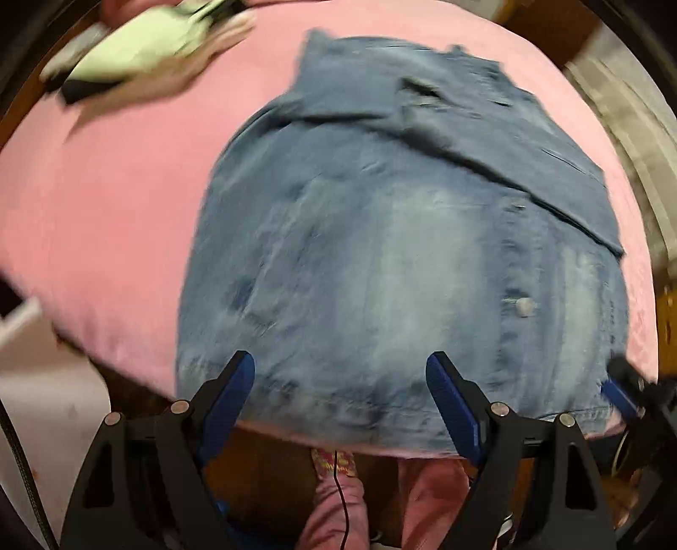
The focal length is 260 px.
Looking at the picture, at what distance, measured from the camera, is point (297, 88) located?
0.18 m

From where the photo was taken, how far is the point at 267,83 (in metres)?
0.26

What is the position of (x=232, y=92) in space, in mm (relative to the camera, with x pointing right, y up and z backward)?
(-137, 261, -255)

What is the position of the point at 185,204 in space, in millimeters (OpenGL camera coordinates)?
(-146, 80, -214)

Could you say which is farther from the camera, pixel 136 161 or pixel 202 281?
pixel 136 161

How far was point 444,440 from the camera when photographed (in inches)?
4.97

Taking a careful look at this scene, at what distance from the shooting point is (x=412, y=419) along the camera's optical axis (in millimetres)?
128

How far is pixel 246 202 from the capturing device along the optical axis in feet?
0.51

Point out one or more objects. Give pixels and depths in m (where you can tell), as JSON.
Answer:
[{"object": "pink bed", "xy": [105, 212]}, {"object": "faded blue denim jacket", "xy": [380, 237], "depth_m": 0.150}]

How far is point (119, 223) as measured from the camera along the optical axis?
200 millimetres

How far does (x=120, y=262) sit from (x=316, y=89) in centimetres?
24.6

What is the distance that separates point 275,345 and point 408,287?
79 mm

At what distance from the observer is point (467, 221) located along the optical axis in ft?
0.52

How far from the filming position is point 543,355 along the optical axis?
0.435 feet

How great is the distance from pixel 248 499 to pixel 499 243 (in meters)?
0.96

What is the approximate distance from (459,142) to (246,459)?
0.90 metres

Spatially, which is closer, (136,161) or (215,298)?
(215,298)
